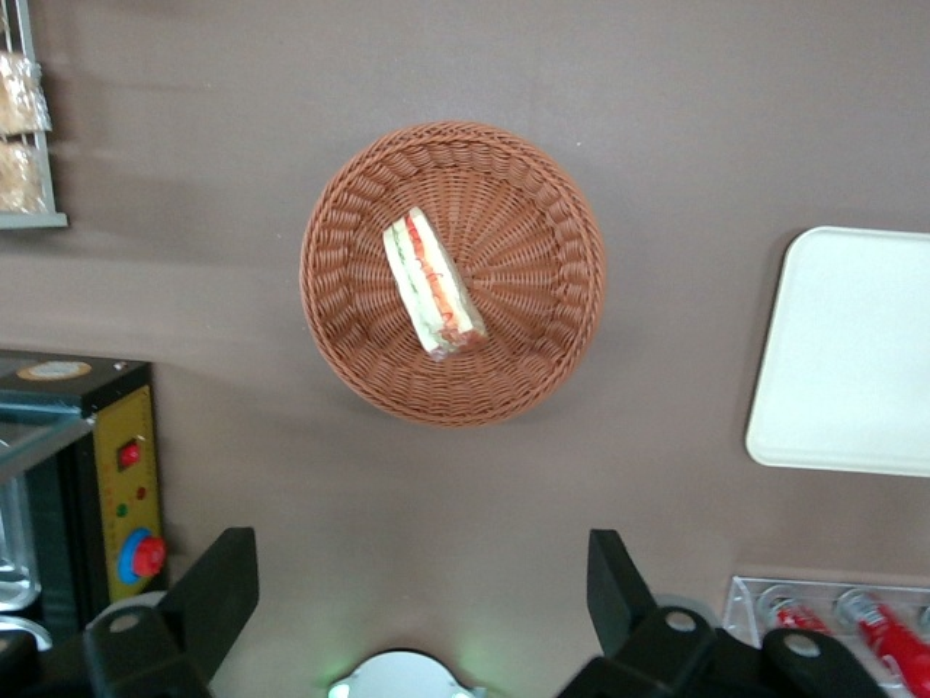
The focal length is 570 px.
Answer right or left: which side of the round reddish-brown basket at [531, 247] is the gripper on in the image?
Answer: left
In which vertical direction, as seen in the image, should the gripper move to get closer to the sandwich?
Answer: up
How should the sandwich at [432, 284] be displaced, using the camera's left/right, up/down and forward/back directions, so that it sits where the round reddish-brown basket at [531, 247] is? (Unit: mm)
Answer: right by 96 millimetres, up by 46 millimetres and forward by 74 millimetres
